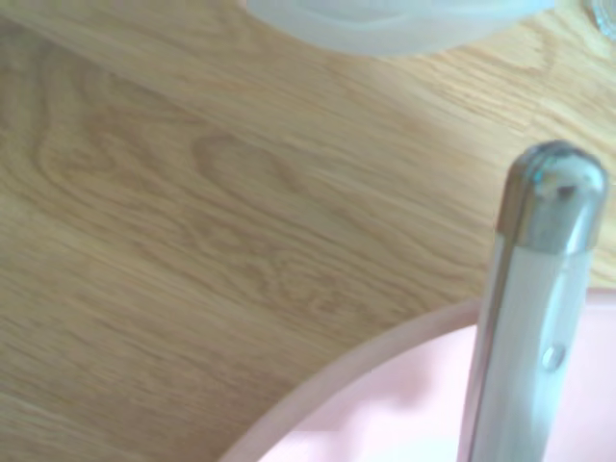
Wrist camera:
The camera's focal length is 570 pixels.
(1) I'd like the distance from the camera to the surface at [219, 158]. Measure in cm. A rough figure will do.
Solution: ~19 centimeters.
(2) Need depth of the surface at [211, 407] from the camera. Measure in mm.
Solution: ~178 millimeters.
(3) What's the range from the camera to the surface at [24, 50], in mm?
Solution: ~189 millimeters.
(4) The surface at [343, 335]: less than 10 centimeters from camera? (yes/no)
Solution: No.
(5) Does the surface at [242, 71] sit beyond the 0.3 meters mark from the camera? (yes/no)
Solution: No.
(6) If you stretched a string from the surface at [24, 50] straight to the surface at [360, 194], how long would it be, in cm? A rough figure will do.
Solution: ~12 centimeters.
